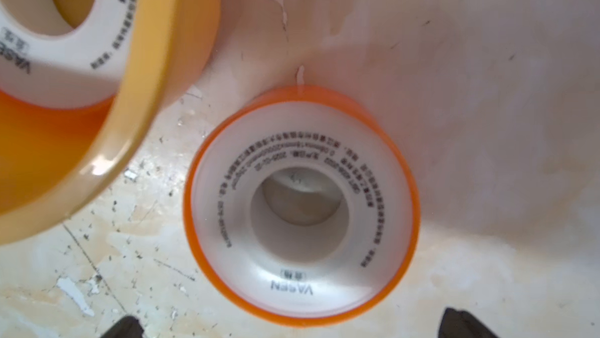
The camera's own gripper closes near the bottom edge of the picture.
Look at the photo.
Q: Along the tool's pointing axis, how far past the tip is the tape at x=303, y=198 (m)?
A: 0.043
